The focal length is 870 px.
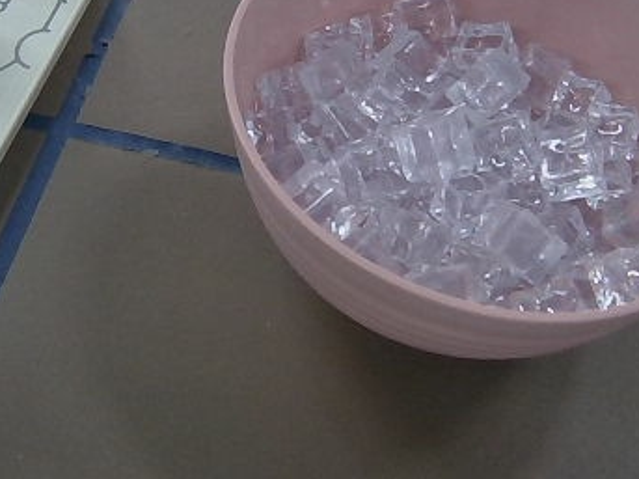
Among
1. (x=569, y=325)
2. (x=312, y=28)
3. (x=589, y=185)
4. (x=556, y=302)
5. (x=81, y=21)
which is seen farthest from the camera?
(x=81, y=21)

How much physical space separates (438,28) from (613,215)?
117mm

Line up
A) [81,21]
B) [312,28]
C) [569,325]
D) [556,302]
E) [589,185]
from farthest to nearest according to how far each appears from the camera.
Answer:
[81,21]
[312,28]
[589,185]
[556,302]
[569,325]

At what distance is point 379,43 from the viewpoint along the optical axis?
0.38 metres

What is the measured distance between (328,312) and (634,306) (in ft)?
0.43

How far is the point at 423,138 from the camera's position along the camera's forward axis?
34.2 cm

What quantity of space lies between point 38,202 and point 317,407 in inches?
5.96

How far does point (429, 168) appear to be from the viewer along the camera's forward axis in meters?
0.34

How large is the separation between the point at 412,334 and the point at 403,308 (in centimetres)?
2.3

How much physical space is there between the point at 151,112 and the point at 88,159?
0.04 m

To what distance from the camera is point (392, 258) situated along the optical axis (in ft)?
1.03

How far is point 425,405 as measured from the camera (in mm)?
351

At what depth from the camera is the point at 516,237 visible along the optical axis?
0.32 meters

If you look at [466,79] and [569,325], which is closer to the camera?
[569,325]

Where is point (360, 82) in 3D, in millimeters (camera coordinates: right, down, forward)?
(17, -66, 363)

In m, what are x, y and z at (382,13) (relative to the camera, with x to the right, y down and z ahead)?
(0.029, -0.104, 0.394)

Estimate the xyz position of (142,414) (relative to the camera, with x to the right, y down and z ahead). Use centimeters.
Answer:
(-6.7, 6.6, 33.1)

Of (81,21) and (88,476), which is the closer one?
(88,476)

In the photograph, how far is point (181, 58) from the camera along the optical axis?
1.434 ft

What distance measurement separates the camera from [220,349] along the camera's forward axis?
13.82 inches

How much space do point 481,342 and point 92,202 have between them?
0.19 metres

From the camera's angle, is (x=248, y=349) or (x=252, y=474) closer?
(x=252, y=474)

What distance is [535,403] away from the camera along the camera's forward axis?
1.176 feet
